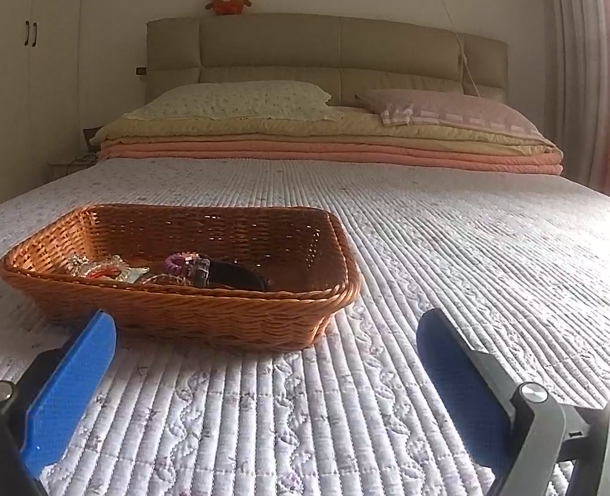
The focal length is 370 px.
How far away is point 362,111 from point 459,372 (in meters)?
1.290

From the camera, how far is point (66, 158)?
1.682 metres

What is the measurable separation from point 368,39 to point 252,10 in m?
0.614

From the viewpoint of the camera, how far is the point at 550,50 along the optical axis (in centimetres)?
164.7

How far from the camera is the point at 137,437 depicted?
180 mm

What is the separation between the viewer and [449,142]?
46.33 inches

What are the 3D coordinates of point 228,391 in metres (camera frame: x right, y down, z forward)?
(-0.048, 0.095, 0.230)

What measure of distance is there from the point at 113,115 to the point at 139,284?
196.1cm

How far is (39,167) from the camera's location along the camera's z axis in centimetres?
146.0

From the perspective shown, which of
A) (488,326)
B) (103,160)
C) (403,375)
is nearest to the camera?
(403,375)

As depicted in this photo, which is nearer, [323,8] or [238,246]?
[238,246]

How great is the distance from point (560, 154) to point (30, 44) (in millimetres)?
2380

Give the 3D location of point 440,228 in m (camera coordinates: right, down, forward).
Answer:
(0.212, -0.028, 0.559)

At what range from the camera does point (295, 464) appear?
17.8 centimetres

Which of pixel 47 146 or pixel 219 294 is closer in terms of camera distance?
pixel 219 294

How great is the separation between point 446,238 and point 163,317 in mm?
414

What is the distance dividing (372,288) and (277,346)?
0.142 m

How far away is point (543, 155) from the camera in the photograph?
1.206 meters

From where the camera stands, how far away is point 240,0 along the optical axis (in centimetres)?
154.5

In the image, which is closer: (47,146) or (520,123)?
(520,123)

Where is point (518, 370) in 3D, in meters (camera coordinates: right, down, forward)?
(0.168, 0.098, 0.247)

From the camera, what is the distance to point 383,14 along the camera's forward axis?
64.00 inches

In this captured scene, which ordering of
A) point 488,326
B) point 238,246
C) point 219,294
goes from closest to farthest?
point 219,294, point 488,326, point 238,246
